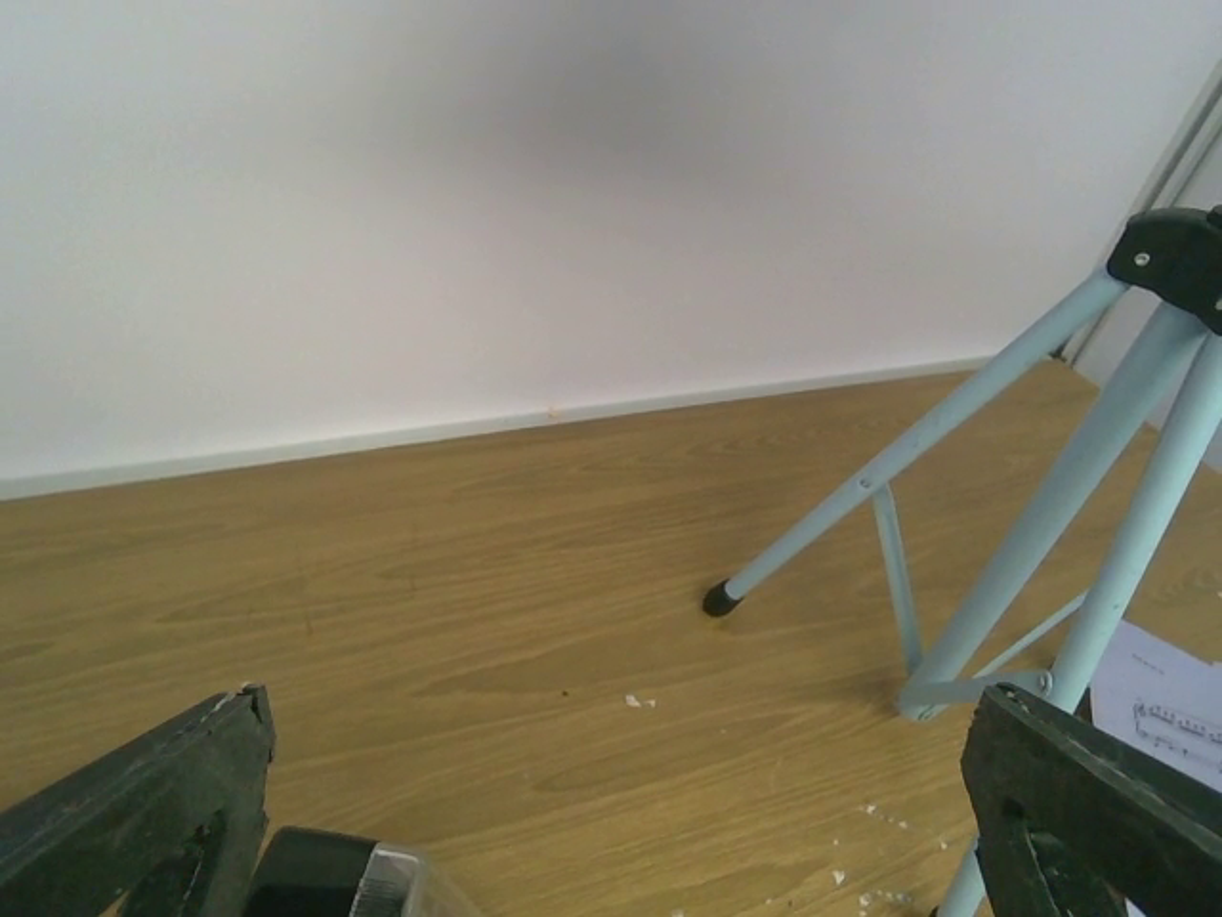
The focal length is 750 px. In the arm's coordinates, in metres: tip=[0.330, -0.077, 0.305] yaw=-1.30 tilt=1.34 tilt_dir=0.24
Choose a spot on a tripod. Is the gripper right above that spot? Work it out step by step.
Tripod: at (1169, 249)
Going straight down, the gripper lands: below the image
Gap right in the image ≈ 0.196 m
Gap up in the image ≈ 0.197 m
Image right, in the arm's axes = (cos(yaw), sin(yaw)) = (cos(-1.30), sin(-1.30)) = (0.267, -0.964)
Image up, in the arm's axes = (-sin(yaw), cos(yaw)) = (0.964, 0.267)
Move = gap right × image right + gap up × image up = 0.196 × (0.267, -0.964) + 0.197 × (0.964, 0.267) = (0.242, -0.136) m
Target = tip + move = (0.330, -0.077) + (0.242, -0.136) = (0.572, -0.213) m
Length of the move = √(0.242² + (-0.136)²) = 0.278 m
Lined up (within 0.02 m)? 0.278 ≥ 0.02, so no
